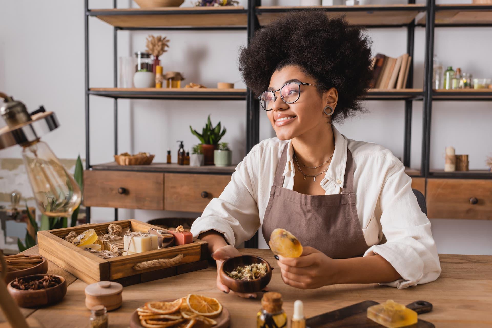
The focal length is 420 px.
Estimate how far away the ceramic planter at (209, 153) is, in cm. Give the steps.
Opposite edges: (208, 144), (208, 165)
Actual size ≈ 15.9 cm
Size in the image = 165 - 144 = 21 px
Depth = focal length * actual size / size in the image = 420 * 15.9 / 21 = 318.0 cm
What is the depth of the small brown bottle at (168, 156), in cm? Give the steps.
Opposite edges: (168, 149), (168, 163)
Actual size ≈ 11.3 cm
Size in the image = 163 - 149 = 14 px
Depth = focal length * actual size / size in the image = 420 * 11.3 / 14 = 339.0 cm
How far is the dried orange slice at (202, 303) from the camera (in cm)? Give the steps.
Opposite edges: (186, 301), (222, 309)
Actual size ≈ 8.2 cm
Size in the image = sqrt((222 - 186)^2 + (309 - 301)^2) = 37 px
Depth = focal length * actual size / size in the image = 420 * 8.2 / 37 = 93.1 cm
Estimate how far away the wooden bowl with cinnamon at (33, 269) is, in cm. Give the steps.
Opposite edges: (6, 270), (47, 264)
Actual size ≈ 11.3 cm
Size in the image = sqrt((47 - 6)^2 + (270 - 264)^2) = 41 px
Depth = focal length * actual size / size in the image = 420 * 11.3 / 41 = 115.8 cm
